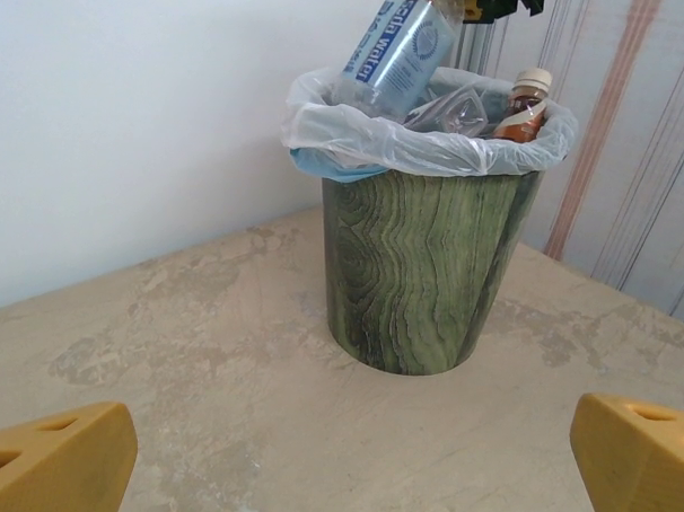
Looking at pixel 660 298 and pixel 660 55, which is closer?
pixel 660 55

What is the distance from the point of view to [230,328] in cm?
52.1

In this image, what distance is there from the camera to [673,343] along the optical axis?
0.537 metres

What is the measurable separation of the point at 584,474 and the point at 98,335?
1.727 feet

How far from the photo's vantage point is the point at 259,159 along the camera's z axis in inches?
27.30

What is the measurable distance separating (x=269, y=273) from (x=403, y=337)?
24.9 centimetres

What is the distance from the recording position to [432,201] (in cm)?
34.6

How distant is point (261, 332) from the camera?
0.518 meters

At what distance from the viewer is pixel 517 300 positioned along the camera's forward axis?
0.595 m

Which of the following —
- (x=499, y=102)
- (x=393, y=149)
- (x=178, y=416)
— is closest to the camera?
(x=393, y=149)

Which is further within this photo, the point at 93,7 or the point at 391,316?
the point at 93,7

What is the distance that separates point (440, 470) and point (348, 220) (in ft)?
0.772

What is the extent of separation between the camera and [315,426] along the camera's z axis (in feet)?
1.361

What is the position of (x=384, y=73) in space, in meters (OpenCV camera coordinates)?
(0.035, -0.151, 0.364)

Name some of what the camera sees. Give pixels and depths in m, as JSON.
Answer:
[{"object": "bin", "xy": [423, 270], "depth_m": 0.388}]

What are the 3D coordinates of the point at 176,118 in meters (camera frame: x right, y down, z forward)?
(-0.220, -0.183, 0.585)

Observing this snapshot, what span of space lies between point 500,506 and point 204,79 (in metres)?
0.587

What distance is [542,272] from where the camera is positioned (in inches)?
25.78
